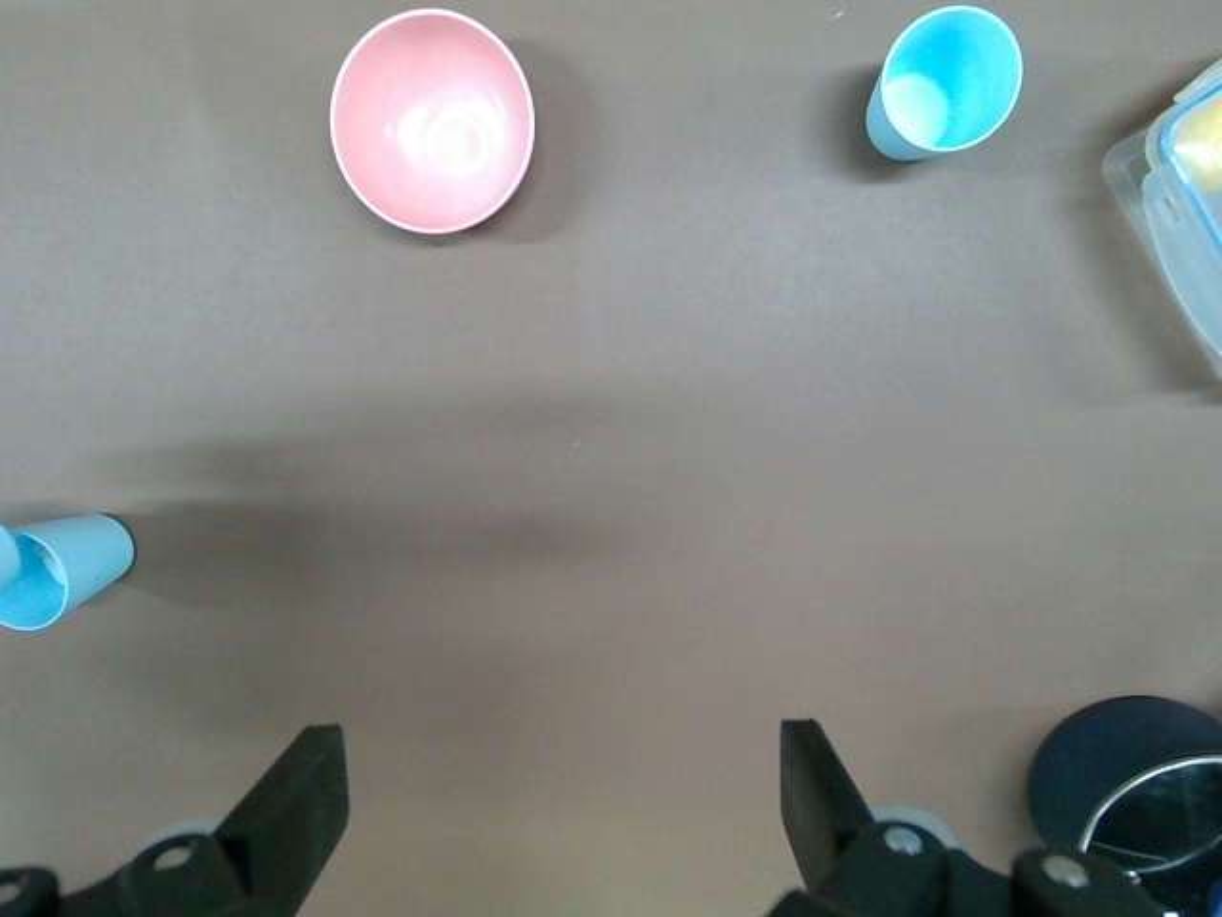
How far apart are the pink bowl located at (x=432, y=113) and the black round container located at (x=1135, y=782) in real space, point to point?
64.6cm.
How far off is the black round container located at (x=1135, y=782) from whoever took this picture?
47.7cm.
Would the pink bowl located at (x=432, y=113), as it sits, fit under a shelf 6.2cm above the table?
Yep.
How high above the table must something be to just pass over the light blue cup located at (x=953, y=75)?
6.9cm.
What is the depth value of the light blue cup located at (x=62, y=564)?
51.1cm.
